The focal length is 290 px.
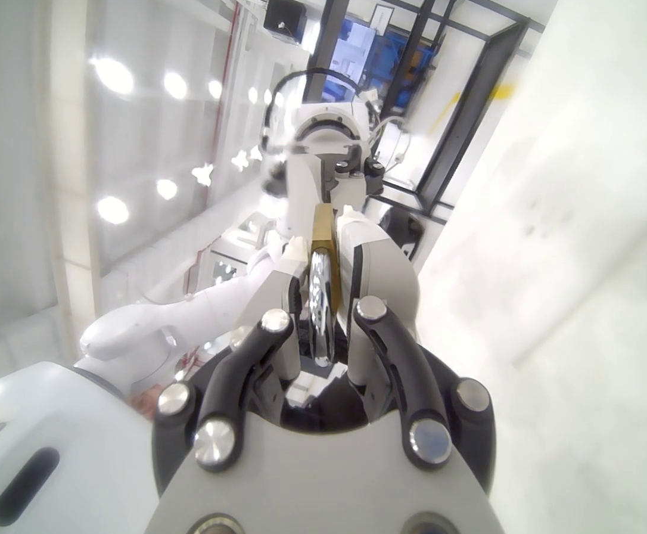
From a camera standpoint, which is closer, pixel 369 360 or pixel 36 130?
pixel 369 360

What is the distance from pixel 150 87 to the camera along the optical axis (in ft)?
12.636

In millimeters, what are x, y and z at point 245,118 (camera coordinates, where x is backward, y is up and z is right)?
(-5477, 2920, -1542)

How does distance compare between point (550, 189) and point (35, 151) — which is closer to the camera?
point (550, 189)

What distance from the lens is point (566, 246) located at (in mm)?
257

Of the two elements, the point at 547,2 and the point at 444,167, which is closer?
the point at 444,167

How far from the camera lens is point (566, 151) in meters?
0.289

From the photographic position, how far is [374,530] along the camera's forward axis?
5.0cm

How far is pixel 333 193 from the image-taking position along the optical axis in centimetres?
17.6

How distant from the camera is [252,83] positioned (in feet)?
16.651

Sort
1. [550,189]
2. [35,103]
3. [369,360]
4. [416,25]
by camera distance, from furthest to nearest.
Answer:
1. [35,103]
2. [416,25]
3. [550,189]
4. [369,360]

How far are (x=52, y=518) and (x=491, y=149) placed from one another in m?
0.711

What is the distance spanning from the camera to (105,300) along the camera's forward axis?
4.652 metres

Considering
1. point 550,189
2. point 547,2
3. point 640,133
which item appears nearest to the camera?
point 640,133

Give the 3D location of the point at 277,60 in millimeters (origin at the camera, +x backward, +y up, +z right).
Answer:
(-4785, 3642, -820)

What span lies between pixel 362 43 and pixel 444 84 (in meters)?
1.309

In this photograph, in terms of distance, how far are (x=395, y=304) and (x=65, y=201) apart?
4.952 m

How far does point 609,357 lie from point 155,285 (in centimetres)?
607.1

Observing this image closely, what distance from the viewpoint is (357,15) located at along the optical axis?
11.764 feet

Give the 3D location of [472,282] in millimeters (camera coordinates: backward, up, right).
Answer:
(-401, -22, 214)

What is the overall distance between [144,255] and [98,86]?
2.673 m

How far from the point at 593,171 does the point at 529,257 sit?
10.2 cm

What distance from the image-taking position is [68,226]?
12.436 feet
